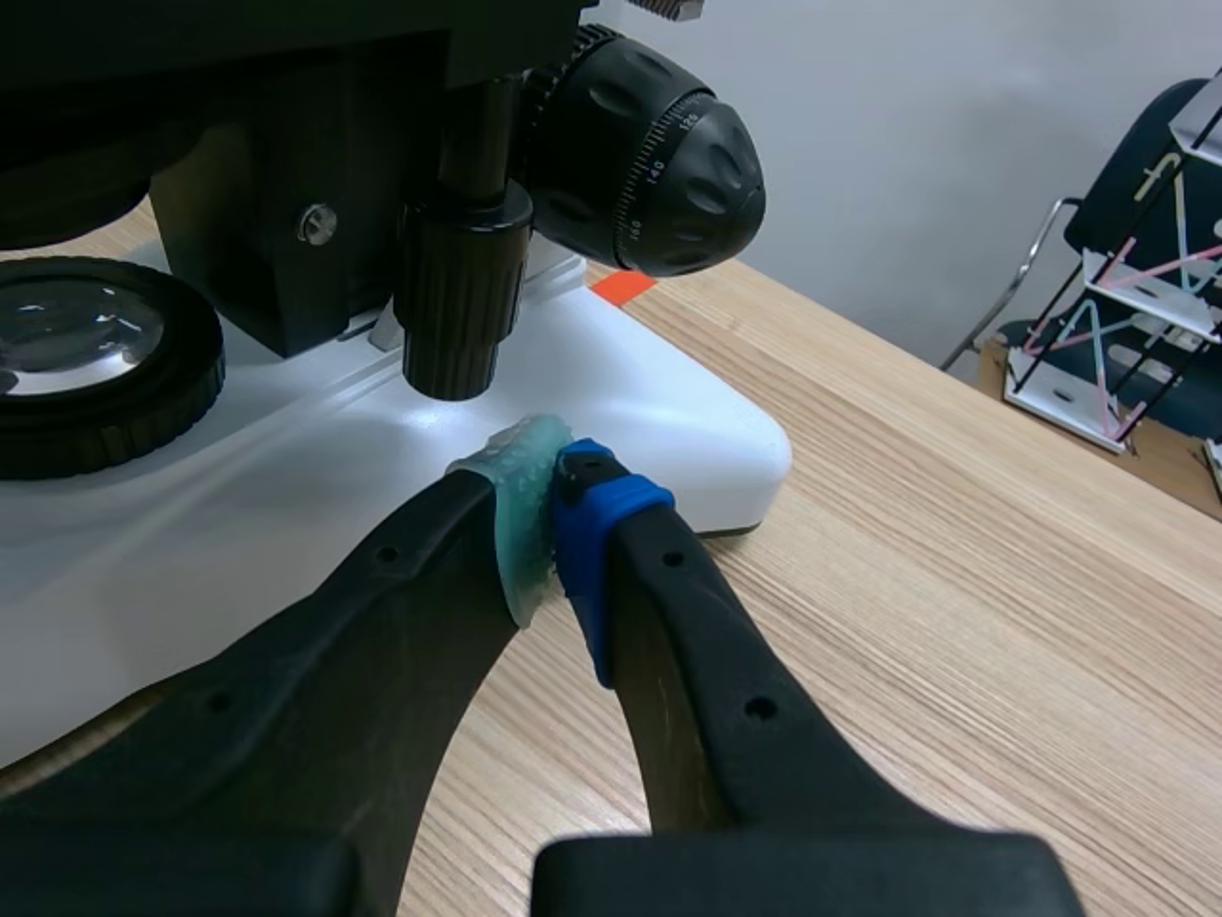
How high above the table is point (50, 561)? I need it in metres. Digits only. 0.065
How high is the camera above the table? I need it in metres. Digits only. 0.205
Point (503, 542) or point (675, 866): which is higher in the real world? point (675, 866)
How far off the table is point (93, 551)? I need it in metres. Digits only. 0.064
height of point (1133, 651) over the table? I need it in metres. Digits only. 0.000
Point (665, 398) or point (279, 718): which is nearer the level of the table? point (665, 398)
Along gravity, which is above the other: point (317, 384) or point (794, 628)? point (317, 384)
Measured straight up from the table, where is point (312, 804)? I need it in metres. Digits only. 0.127
